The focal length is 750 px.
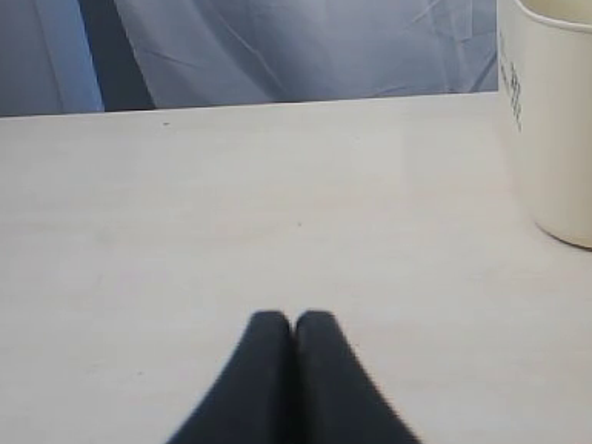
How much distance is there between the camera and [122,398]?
1.302 feet

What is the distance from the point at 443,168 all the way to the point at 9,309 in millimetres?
317

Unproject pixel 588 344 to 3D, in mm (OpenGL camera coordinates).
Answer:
(150, -63, -400)

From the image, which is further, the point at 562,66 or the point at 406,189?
the point at 406,189

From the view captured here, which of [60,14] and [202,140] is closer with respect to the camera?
[202,140]

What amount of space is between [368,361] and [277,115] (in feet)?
1.070

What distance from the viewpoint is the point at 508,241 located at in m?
0.482

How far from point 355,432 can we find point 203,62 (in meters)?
0.920

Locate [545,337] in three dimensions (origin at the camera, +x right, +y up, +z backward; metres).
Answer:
(0.131, -0.060, -0.407)

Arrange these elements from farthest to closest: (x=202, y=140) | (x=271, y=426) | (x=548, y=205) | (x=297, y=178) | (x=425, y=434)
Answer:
(x=202, y=140) → (x=297, y=178) → (x=548, y=205) → (x=425, y=434) → (x=271, y=426)

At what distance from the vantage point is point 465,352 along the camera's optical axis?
403 millimetres

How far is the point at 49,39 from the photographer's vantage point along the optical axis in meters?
1.058

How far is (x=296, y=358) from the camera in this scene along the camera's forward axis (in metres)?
0.101

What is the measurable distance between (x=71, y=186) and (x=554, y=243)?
362 mm

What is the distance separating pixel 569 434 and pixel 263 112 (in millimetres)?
414

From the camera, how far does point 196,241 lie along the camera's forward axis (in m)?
0.514

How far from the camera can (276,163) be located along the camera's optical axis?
60.0 centimetres

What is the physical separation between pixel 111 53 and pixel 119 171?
1.579 ft

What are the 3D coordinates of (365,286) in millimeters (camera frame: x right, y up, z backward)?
(41, -38, -456)

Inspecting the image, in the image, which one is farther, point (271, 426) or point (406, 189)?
point (406, 189)

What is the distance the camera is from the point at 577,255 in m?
0.463

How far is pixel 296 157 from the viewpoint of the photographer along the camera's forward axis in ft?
1.981

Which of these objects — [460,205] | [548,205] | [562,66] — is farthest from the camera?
[460,205]
